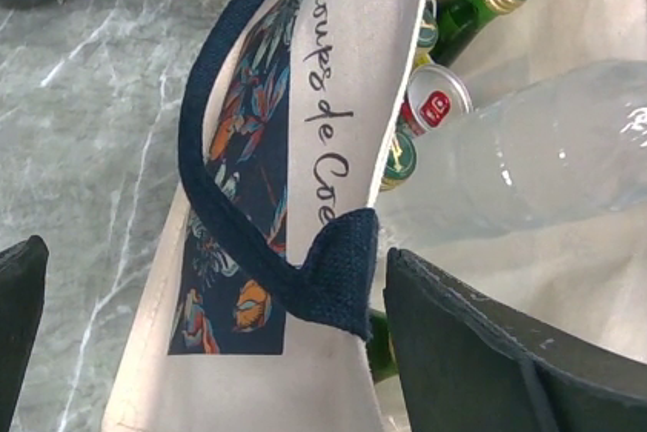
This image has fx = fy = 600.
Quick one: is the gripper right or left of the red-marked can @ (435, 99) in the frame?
Left.
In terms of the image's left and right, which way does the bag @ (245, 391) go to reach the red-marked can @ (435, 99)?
Right.
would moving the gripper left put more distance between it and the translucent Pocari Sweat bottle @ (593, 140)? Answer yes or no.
Yes.
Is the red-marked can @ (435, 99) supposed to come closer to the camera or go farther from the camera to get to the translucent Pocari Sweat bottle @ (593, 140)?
Closer.
